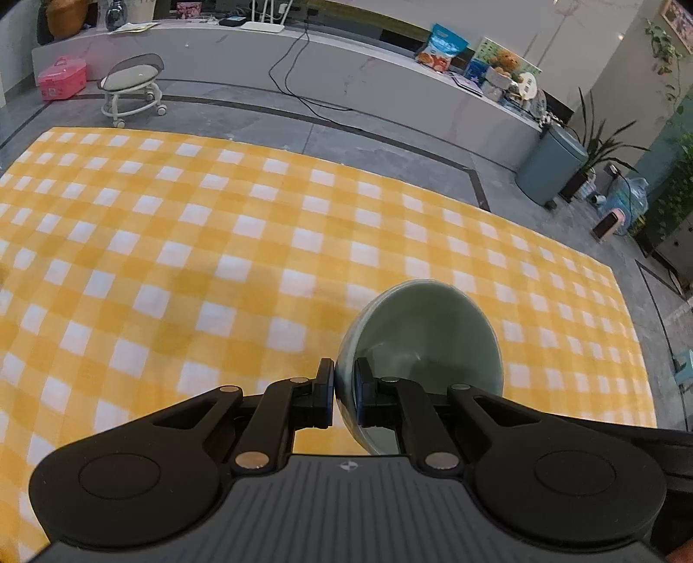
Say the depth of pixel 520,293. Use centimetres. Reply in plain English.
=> The distance between the lens and pixel 520,293 is 39.5 centimetres.
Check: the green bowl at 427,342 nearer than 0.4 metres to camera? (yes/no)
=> yes
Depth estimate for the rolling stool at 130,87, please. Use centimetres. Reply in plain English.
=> The depth of the rolling stool at 130,87 is 86.3 centimetres.
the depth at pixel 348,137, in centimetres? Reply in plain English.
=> Pixel 348,137 has a depth from the camera of 126.0 centimetres.
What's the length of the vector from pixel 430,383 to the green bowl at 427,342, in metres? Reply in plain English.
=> distance from pixel 430,383 to the green bowl at 427,342 is roughly 0.025 metres
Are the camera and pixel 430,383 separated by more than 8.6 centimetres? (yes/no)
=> yes
